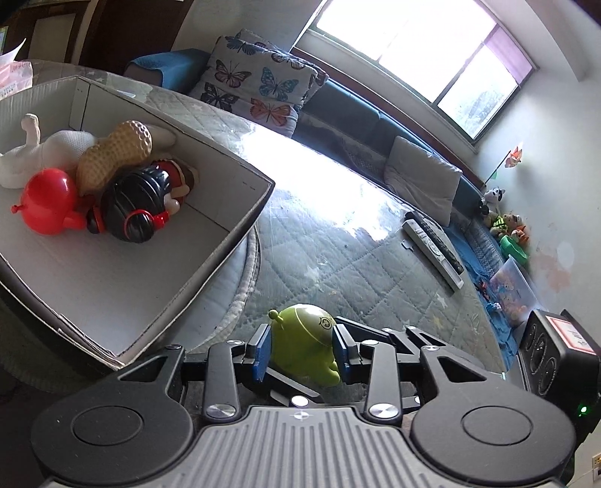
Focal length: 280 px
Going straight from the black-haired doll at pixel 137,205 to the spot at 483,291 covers 174.9 cm.
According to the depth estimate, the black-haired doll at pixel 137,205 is 16.0 cm from the camera.
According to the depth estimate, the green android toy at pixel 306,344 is 16.2 cm from the camera.
